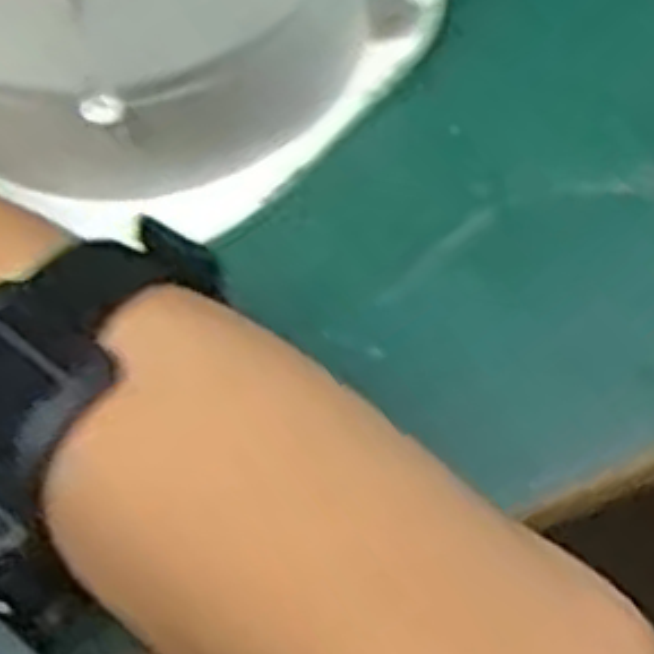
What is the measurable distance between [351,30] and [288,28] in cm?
4.2

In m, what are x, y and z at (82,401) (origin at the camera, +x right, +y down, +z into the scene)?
(-0.047, 0.014, 0.286)

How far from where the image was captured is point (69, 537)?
28.7 cm

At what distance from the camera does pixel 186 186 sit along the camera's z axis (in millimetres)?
370

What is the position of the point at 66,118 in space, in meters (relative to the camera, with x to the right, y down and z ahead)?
(-0.059, -0.048, 0.332)

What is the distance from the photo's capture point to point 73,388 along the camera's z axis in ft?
0.94

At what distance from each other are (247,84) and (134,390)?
89mm

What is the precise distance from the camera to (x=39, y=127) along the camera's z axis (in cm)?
34.0

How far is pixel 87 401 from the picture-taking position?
0.28 meters

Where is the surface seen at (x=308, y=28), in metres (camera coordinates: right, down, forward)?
(-0.004, -0.069, 0.330)

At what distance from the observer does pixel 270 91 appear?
34.6 cm

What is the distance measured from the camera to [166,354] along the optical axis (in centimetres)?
29.2

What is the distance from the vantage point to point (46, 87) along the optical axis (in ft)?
1.06

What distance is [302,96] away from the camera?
35.4 cm
